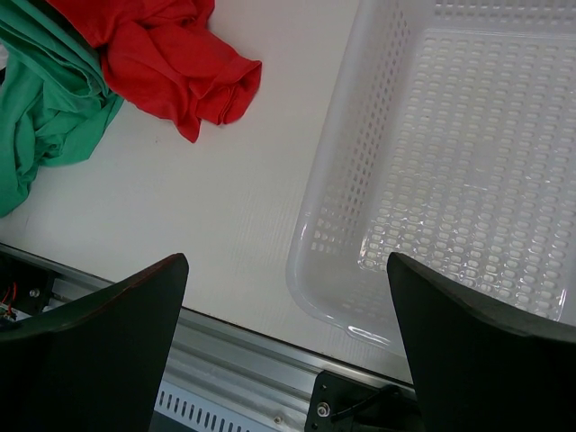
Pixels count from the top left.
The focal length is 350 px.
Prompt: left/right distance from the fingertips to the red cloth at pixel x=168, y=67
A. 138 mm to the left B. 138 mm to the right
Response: A

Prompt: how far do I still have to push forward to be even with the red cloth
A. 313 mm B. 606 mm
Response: A

